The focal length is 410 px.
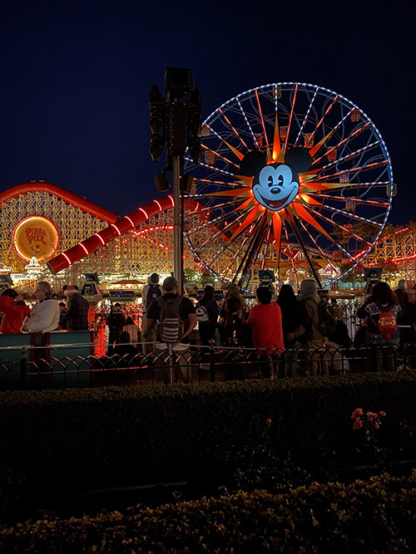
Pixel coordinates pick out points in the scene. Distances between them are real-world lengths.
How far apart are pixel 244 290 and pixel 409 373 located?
1436 cm

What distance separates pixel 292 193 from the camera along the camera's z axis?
15430 mm

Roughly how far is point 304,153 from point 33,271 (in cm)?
2161

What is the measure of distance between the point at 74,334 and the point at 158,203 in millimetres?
24424

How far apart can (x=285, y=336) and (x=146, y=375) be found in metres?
2.67

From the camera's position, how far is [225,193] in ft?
53.1

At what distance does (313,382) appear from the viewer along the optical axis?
374cm

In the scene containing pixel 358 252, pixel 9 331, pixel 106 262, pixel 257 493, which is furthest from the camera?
pixel 106 262

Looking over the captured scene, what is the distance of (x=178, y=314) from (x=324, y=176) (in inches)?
503

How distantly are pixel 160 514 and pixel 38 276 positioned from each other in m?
27.3

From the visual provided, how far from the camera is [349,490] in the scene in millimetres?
2080

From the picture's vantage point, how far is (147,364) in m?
4.98

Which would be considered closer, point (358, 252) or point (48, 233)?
point (358, 252)

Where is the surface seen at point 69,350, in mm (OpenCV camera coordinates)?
(-1861, 995, 5535)

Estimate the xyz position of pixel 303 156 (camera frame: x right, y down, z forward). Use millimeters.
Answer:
(3599, -4557, 15562)

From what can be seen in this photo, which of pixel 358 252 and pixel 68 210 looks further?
pixel 68 210

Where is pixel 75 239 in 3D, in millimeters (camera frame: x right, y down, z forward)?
(-10177, -2871, 31594)

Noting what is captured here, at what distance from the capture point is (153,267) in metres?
31.3

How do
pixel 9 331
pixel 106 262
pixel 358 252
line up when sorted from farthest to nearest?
pixel 106 262
pixel 358 252
pixel 9 331

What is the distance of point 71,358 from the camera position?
5531 millimetres

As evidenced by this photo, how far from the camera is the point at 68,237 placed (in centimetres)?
3164

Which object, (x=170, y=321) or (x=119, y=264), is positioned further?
(x=119, y=264)

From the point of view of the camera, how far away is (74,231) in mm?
31484
